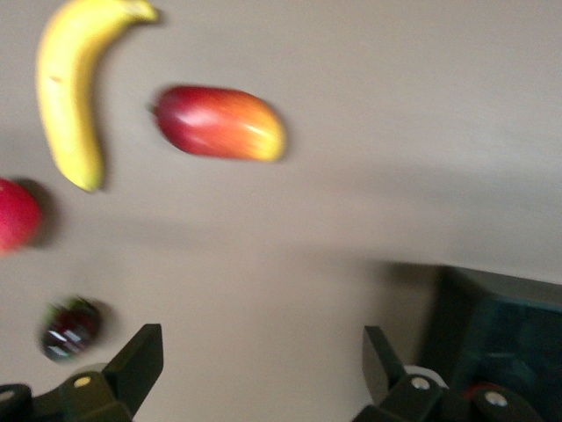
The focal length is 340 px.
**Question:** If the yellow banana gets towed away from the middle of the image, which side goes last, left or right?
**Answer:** right

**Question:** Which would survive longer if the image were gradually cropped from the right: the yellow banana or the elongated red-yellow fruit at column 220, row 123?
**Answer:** the yellow banana

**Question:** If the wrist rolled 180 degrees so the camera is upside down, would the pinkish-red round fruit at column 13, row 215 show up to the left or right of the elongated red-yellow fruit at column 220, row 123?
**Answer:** right

